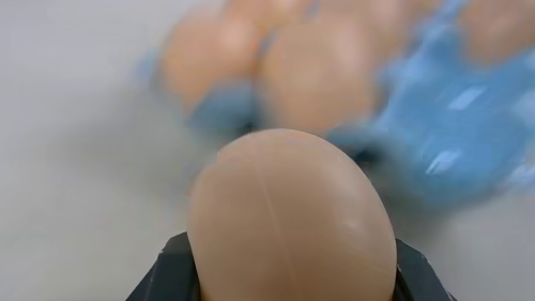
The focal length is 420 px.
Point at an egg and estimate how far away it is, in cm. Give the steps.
Position in the image: (290, 234)
Edges: (198, 272), (392, 233)
Size in pixels = √((392 - 198)² + (272 - 233)²) = 198 px
True size ≈ 3.5 cm
Depth = focal length × true size / size in pixels = 420 × 3.5 / 198 = 7.4 cm
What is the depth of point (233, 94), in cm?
14.8
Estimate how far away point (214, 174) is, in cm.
7.6
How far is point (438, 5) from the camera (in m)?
0.203
